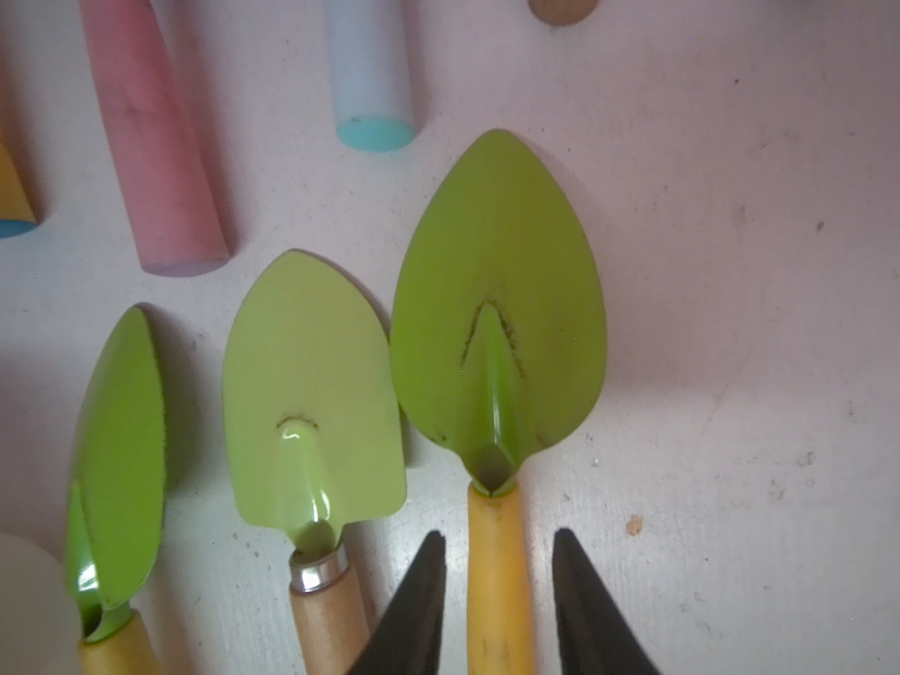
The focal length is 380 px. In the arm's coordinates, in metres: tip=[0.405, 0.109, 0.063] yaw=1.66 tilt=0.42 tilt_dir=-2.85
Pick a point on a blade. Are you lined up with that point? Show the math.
Blade: pixel (119, 474)
Going straight down, the gripper lands at: (505, 507)
Gap right in the picture ≈ -0.138 m
Gap up in the picture ≈ 0.002 m
Picture right, in the arm's axes = (cos(yaw), sin(yaw)) = (cos(1.66), sin(1.66)) = (-0.089, 0.996)
Picture up, in the arm's axes = (-sin(yaw), cos(yaw)) = (-0.996, -0.089)
Move = gap right × picture right + gap up × picture up = -0.138 × (-0.089, 0.996) + 0.002 × (-0.996, -0.089) = (0.010, -0.138) m
New position = tip + move = (0.405, 0.109) + (0.010, -0.138) = (0.415, -0.029) m
Length of the move = √(0.010² + (-0.138)²) = 0.138 m
Lined up (within 0.02 m)? 0.138 ≥ 0.02, so no
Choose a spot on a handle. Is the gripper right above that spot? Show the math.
Handle: pixel (498, 584)
Going straight down, the gripper lands at: (505, 507)
Gap right in the picture ≈ -0.002 m
Gap up in the picture ≈ -0.027 m
Picture right, in the arm's axes = (cos(yaw), sin(yaw)) = (cos(1.66), sin(1.66)) = (-0.089, 0.996)
Picture up, in the arm's axes = (-sin(yaw), cos(yaw)) = (-0.996, -0.089)
Move = gap right × picture right + gap up × picture up = -0.002 × (-0.089, 0.996) + (-0.027) × (-0.996, -0.089) = (0.027, 0.000) m
New position = tip + move = (0.405, 0.109) + (0.027, 0.000) = (0.432, 0.109) m
Length of the move = √(0.027² + 0.000²) = 0.027 m
Lined up (within 0.02 m)? 0.027 ≥ 0.02, so no
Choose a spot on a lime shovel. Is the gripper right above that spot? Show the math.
Lime shovel: pixel (498, 317)
Going straight down, the gripper lands at: (505, 507)
Gap right in the picture ≈ -0.002 m
Gap up in the picture ≈ 0.054 m
Picture right, in the arm's axes = (cos(yaw), sin(yaw)) = (cos(1.66), sin(1.66)) = (-0.089, 0.996)
Picture up, in the arm's axes = (-sin(yaw), cos(yaw)) = (-0.996, -0.089)
Move = gap right × picture right + gap up × picture up = -0.002 × (-0.089, 0.996) + 0.054 × (-0.996, -0.089) = (-0.054, -0.007) m
New position = tip + move = (0.405, 0.109) + (-0.054, -0.007) = (0.351, 0.102) m
Length of the move = √((-0.054)² + (-0.007)²) = 0.054 m
Lined up (within 0.02 m)? 0.054 ≥ 0.02, so no
